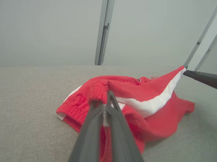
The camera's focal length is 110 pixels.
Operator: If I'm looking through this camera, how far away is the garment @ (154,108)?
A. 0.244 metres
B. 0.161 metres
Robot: B
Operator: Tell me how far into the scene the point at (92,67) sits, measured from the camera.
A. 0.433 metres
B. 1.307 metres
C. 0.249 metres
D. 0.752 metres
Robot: A
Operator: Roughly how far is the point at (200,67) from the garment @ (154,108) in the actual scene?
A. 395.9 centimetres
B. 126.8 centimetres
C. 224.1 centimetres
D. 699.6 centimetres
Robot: B
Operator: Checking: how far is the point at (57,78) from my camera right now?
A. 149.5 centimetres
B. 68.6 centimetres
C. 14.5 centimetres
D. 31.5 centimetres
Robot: D
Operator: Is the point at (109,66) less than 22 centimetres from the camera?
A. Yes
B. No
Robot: B
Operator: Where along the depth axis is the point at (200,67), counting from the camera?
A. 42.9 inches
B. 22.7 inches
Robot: A
